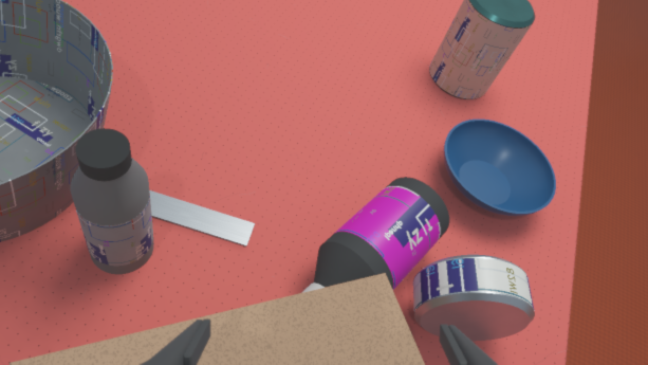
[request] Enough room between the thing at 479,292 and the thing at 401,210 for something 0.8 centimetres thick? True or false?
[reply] False.
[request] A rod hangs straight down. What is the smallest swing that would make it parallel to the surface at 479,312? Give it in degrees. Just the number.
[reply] 0
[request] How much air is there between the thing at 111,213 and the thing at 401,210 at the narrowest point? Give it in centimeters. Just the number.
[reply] 11.7
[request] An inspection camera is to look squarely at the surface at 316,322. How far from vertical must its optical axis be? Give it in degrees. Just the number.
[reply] 0
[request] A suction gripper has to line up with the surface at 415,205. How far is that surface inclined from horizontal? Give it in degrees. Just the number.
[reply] 3
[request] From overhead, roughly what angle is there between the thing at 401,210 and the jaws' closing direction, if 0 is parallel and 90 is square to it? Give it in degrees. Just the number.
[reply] 49
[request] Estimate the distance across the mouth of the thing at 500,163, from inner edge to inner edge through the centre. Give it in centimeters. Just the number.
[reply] 10.9
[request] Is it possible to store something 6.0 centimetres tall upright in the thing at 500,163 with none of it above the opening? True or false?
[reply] False.
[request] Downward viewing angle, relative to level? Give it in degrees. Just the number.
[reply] 52
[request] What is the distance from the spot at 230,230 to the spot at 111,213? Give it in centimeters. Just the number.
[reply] 12.2
